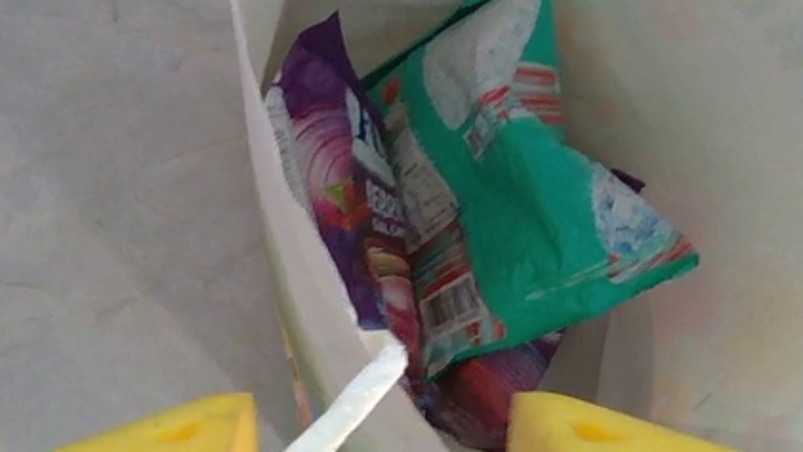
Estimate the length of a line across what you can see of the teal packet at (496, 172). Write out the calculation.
True span ≈ 12.6 cm
Opposite edges: (433, 34), (566, 325)
Span in the image = √((566 − 433)² + (325 − 34)²) = 320 px
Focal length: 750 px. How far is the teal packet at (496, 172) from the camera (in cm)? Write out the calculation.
Distance from the camera = focal length × true span ÷ span in the image = 750 × 12.6 ÷ 320 = 29.5 cm
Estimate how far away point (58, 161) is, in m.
0.359
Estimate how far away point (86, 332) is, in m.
0.344
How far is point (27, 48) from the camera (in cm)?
37.0
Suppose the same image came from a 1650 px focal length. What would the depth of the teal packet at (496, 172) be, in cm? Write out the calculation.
Distance from the camera = focal length × true span ÷ span in the image = 1650 × 12.6 ÷ 320 = 65.0 cm
